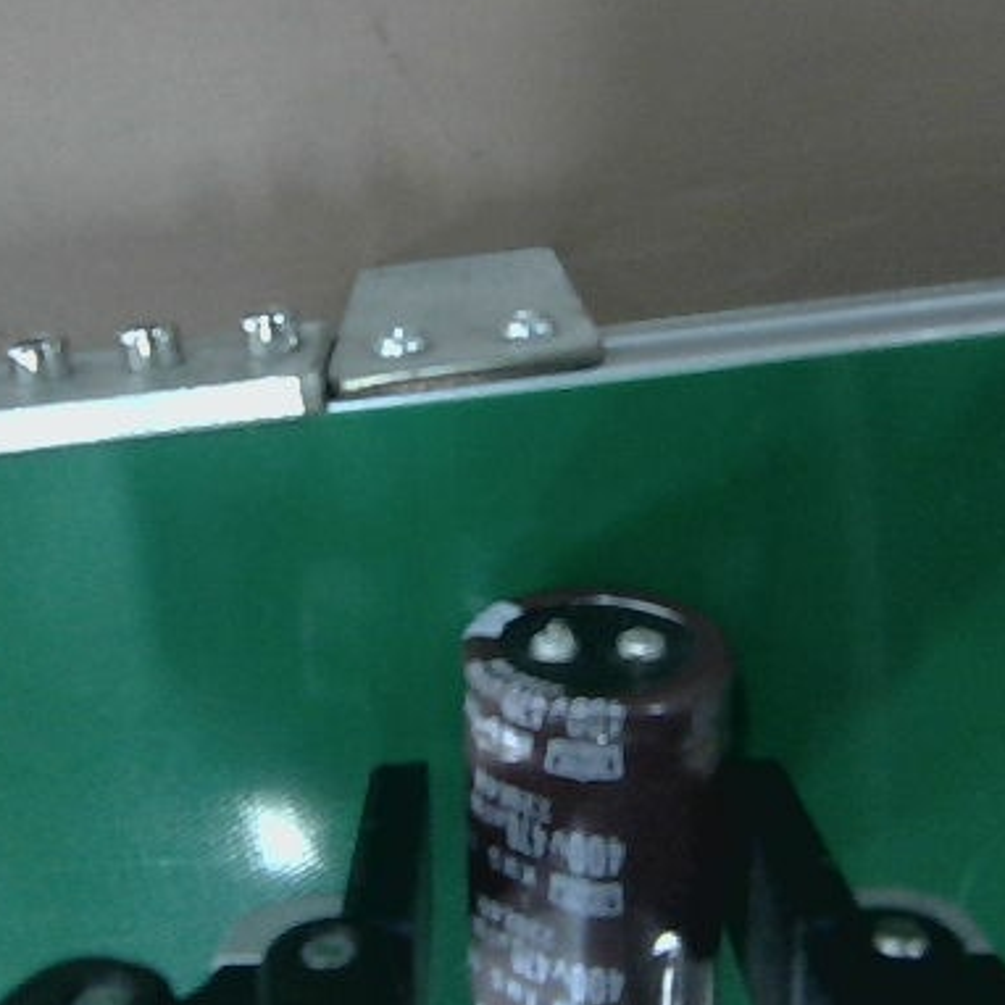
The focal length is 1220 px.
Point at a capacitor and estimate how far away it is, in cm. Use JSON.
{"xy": [595, 793], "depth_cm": 13.1}
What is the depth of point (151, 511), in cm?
14.8
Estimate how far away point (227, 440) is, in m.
0.145
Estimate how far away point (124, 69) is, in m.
0.200
